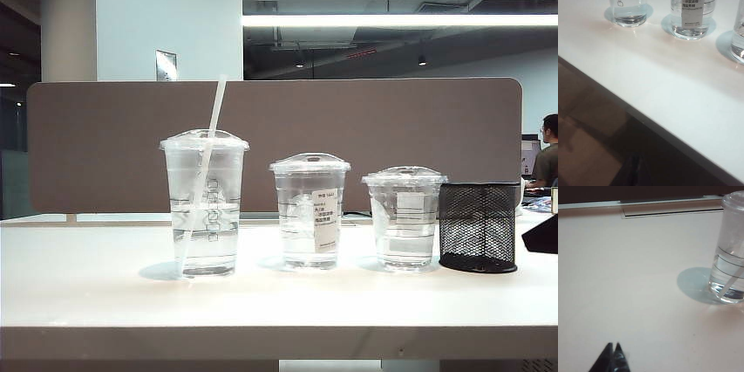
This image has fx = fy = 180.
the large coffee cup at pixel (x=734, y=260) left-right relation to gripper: right
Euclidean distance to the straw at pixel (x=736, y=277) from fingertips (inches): 9
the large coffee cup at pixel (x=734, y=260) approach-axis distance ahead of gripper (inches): 6
